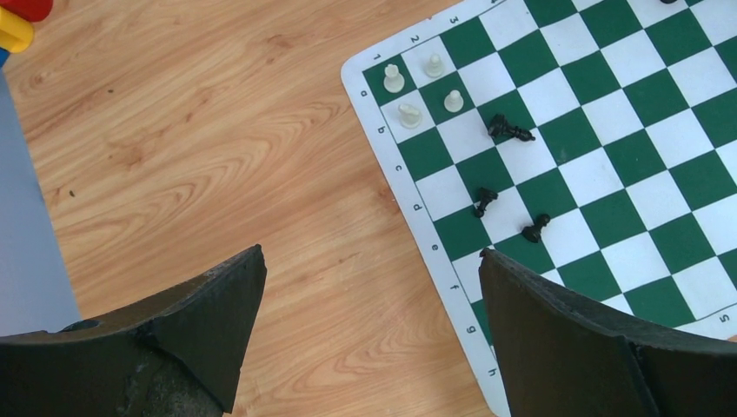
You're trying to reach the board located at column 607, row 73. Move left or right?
Right.

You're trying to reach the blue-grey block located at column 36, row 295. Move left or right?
Left.

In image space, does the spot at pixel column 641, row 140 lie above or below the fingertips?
Above.

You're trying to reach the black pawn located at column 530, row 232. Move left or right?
Right.

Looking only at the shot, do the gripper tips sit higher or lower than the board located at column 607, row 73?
Lower.

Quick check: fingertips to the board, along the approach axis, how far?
~8 inches.

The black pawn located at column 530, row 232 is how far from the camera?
~12 inches.

